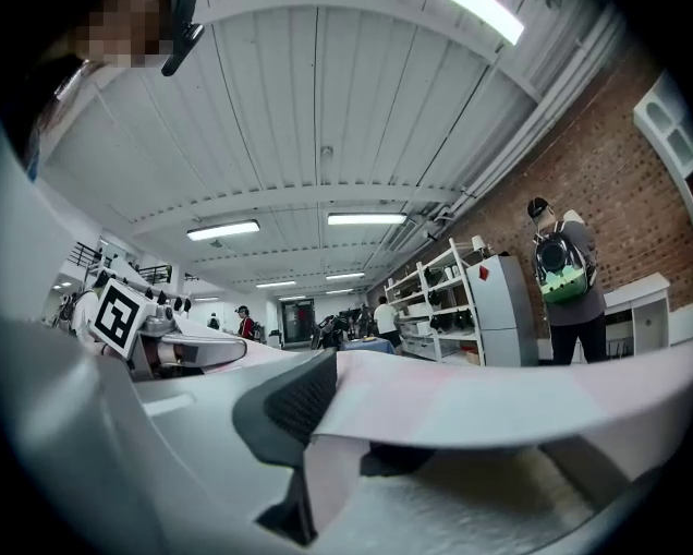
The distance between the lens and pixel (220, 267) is 373 centimeters.
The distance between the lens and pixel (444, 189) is 227 centimeters.
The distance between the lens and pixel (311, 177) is 182 centimeters.
